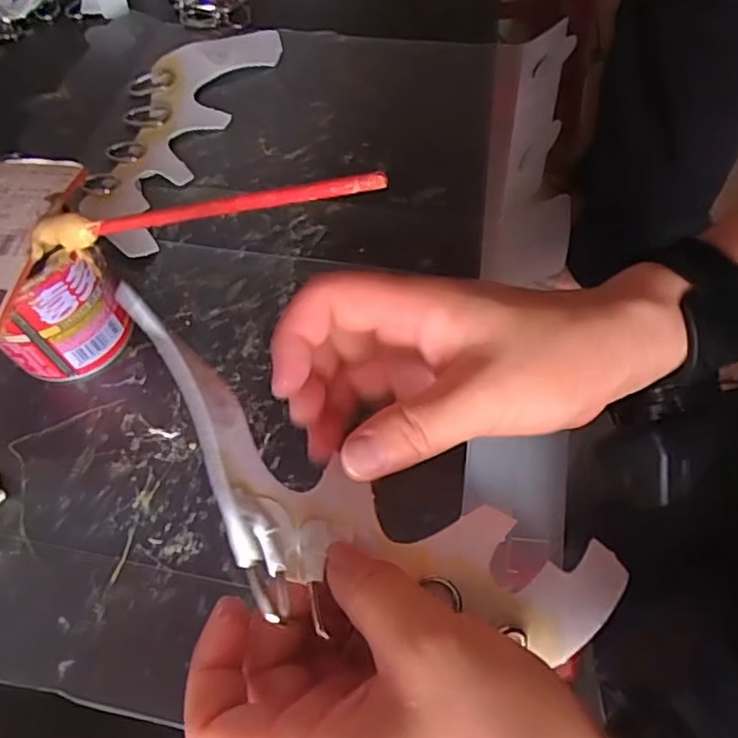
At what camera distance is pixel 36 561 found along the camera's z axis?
0.27 metres

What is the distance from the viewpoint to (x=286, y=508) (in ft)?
0.67

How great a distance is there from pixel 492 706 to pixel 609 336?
4.61 inches

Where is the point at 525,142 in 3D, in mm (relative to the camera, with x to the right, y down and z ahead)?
(91, -131, 360)

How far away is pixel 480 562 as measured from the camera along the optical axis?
21.5 cm

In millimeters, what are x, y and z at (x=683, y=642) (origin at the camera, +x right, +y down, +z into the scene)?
(123, 107, 243)

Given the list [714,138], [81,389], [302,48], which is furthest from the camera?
[714,138]

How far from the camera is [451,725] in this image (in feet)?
0.48

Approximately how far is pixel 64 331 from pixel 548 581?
236 mm

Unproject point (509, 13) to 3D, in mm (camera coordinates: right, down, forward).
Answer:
(356, -899, 1575)

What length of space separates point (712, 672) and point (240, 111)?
0.40 meters

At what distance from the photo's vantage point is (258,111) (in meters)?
0.41

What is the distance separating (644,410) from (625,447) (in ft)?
0.05

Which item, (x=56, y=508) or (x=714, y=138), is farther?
(x=714, y=138)

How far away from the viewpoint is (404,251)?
0.35 meters

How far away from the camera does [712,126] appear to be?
2.792ft

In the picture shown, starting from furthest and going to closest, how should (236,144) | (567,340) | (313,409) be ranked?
(236,144) → (313,409) → (567,340)

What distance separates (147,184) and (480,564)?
30.4 cm

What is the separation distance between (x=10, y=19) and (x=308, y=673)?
0.54 meters

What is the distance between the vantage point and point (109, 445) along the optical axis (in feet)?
0.98

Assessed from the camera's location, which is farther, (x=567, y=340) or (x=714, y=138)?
(x=714, y=138)

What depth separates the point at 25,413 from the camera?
312mm

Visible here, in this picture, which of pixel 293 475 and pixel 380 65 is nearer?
pixel 293 475
